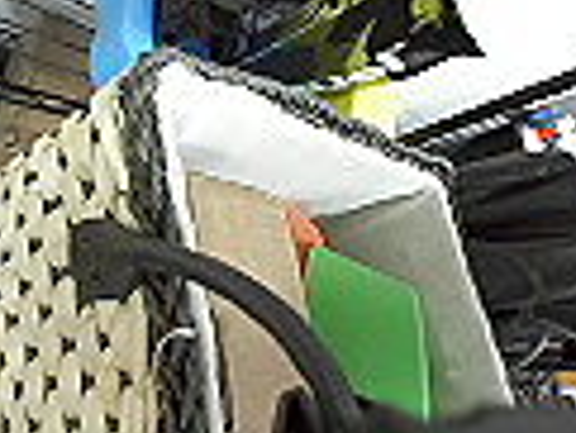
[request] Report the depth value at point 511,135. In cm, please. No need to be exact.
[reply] 163
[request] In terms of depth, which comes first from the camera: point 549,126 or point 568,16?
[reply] point 568,16
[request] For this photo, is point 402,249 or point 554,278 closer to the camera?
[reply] point 402,249
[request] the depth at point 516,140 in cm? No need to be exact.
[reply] 162
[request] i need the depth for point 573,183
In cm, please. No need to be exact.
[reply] 120
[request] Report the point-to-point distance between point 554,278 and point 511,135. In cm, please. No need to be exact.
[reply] 65
